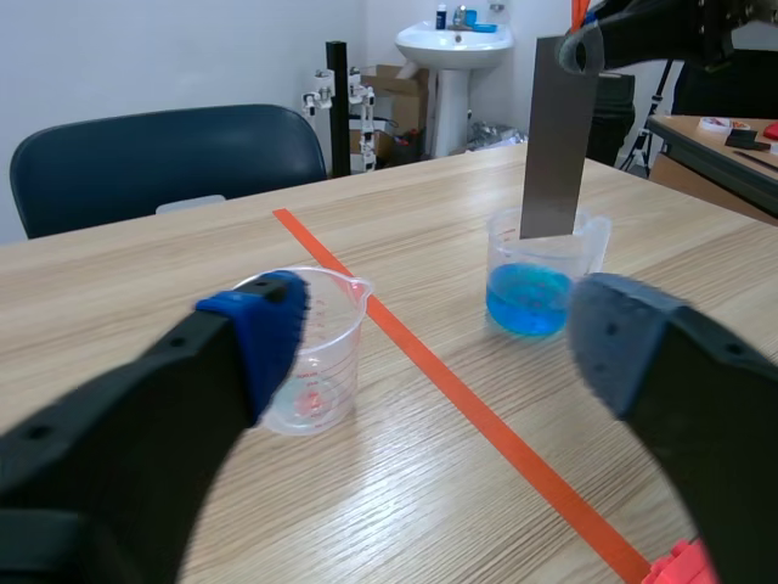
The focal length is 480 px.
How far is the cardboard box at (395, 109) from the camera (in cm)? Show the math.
True size ≈ 37.4 cm
Endpoints: (395, 66), (395, 134)
Size in pixels = 134 - 66 = 68 px
Distance from the camera = focal length × true size / size in pixels = 480 × 37.4 / 68 = 264.0 cm
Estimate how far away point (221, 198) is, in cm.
77.4
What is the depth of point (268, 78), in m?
2.088
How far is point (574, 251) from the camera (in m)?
0.388
